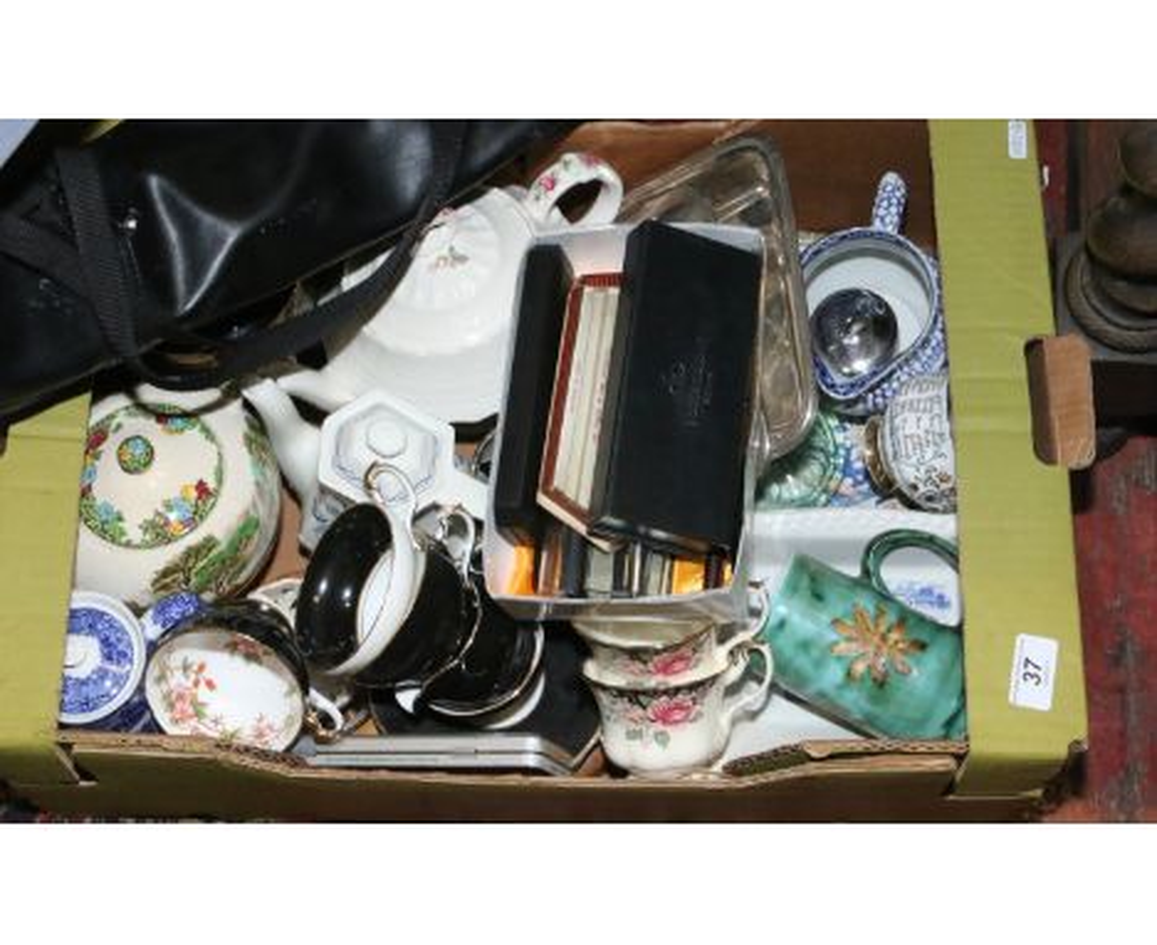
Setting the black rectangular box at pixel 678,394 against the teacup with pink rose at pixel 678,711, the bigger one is the black rectangular box.
